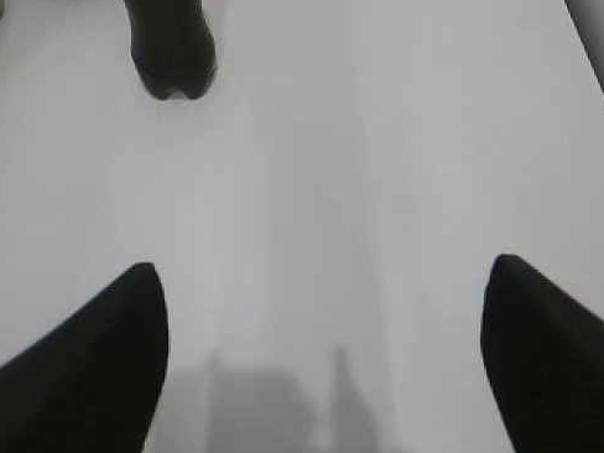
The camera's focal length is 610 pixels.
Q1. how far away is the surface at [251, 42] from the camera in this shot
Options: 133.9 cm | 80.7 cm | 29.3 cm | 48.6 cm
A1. 48.6 cm

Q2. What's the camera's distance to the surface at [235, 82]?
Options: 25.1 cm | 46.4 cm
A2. 46.4 cm

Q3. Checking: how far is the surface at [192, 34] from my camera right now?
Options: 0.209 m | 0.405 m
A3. 0.405 m

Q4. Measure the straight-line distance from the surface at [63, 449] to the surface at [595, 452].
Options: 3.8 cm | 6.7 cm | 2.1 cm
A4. 6.7 cm

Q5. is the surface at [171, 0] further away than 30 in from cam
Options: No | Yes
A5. No

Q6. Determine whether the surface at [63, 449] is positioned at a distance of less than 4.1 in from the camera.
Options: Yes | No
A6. Yes

